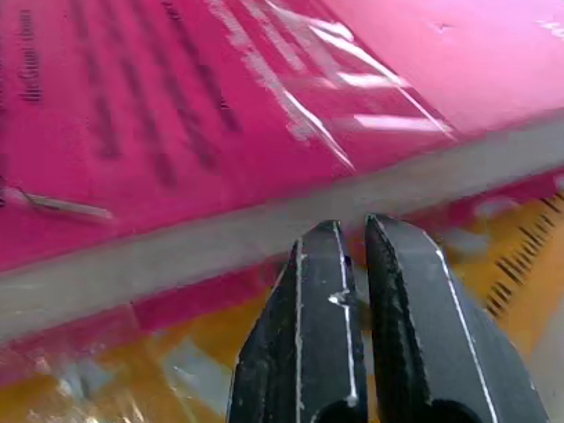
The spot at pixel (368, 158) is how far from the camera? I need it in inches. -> 4 inches.
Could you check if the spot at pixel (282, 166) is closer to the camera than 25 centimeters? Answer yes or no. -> Yes.
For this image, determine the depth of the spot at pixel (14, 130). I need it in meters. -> 0.12 meters.
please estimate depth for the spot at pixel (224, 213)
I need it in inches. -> 4 inches.
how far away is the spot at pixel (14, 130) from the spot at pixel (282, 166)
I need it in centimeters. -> 6 centimeters.
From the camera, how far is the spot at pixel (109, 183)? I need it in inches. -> 4 inches.
